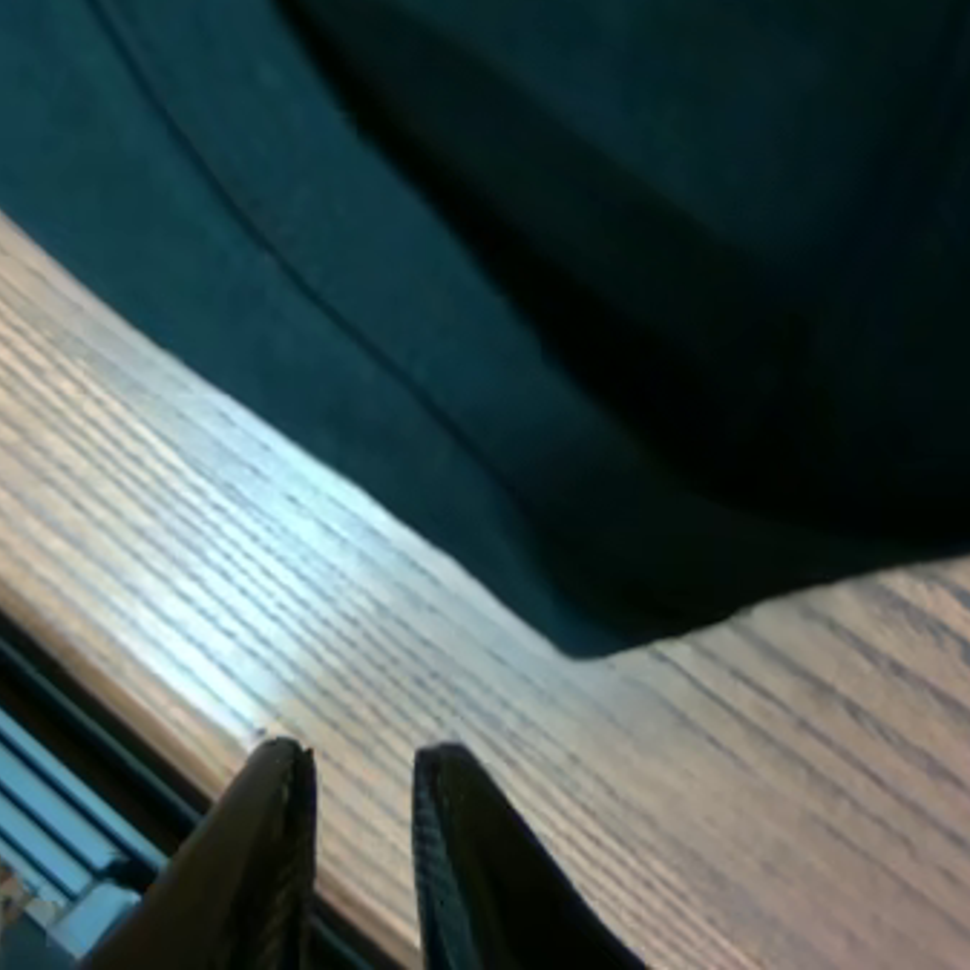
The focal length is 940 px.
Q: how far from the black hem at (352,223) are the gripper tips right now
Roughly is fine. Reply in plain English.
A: My estimate: 8 cm.
